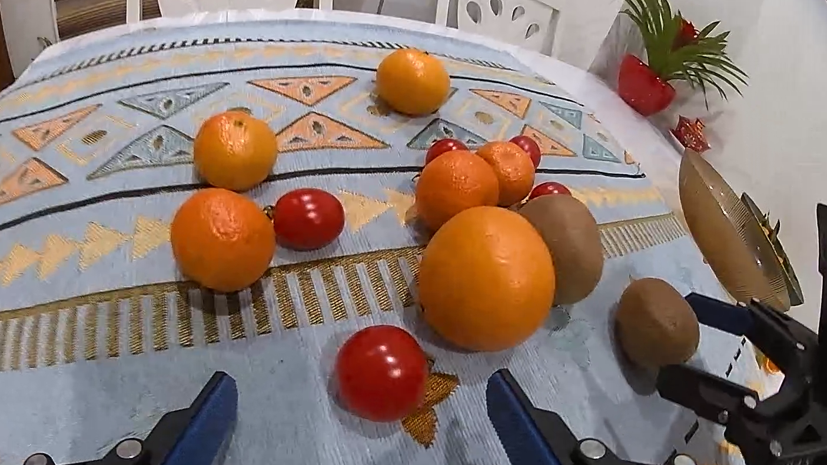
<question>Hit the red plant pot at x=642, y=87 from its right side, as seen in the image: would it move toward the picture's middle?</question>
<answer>yes</answer>
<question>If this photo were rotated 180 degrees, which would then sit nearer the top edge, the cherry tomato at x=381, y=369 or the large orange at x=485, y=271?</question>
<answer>the cherry tomato</answer>
